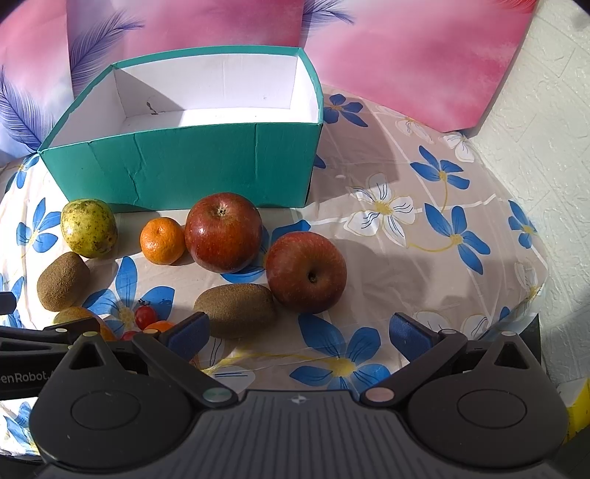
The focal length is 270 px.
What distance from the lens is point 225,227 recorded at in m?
0.21

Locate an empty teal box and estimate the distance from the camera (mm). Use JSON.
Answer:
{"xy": [183, 166], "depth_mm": 214}

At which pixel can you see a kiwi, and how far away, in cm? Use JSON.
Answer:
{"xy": [236, 310], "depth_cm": 19.9}

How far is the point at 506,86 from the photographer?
301mm

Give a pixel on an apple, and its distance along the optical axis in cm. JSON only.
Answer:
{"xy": [306, 272], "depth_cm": 20.4}

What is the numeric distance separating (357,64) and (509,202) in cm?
35.7

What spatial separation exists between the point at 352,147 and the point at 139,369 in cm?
36.0

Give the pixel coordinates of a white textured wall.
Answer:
(535, 129)

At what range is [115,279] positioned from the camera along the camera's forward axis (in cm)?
22.7

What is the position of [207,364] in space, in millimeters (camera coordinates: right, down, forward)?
(-75, 96, 205)

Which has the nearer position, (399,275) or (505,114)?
(399,275)

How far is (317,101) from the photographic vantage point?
23.7 centimetres

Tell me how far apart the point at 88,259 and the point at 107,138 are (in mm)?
137

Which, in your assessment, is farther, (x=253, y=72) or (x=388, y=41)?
(x=388, y=41)

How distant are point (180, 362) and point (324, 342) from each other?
17.4 cm

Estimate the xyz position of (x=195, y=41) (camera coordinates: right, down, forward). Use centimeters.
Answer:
(-16.8, -34.0, 33.2)

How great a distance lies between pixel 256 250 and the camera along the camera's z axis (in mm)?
232

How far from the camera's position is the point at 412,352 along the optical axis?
106 millimetres

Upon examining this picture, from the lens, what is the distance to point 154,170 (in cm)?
21.2

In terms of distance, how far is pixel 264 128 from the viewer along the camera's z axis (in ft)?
0.65

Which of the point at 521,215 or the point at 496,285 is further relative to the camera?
the point at 521,215
